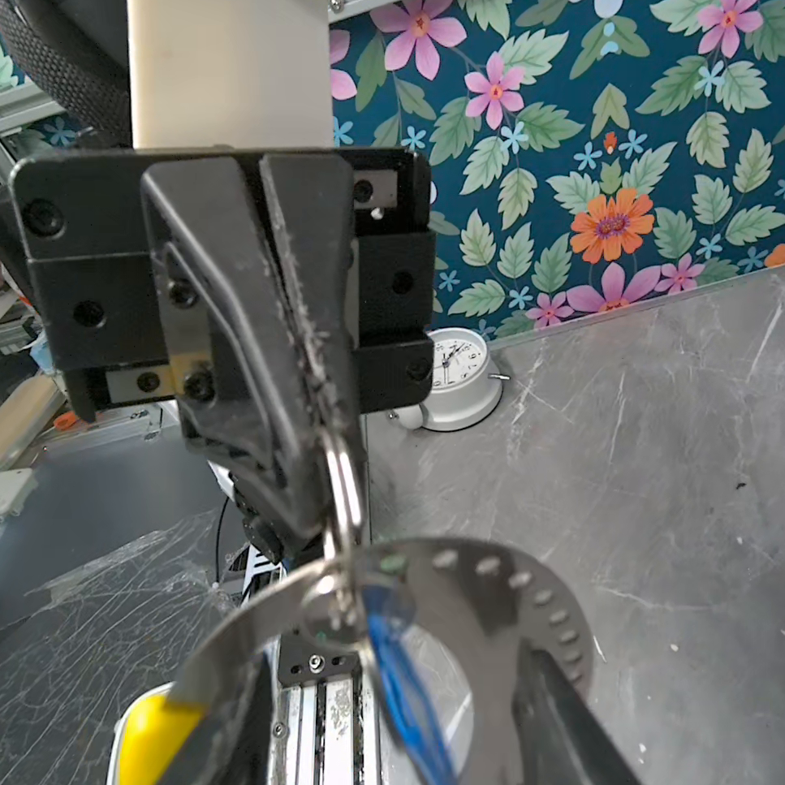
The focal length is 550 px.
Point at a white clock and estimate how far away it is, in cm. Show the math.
Location: (464, 380)
Edge pixels: (435, 431), (479, 335)
Size in the image = sqrt((479 - 435)^2 + (431 - 335)^2) = 106 px
Real size: about 11.4 cm
Distance = focal length * real size / size in the image = 550 * 11.4 / 106 = 59.2 cm
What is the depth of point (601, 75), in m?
0.59
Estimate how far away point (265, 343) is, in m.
0.08
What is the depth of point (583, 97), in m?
0.61
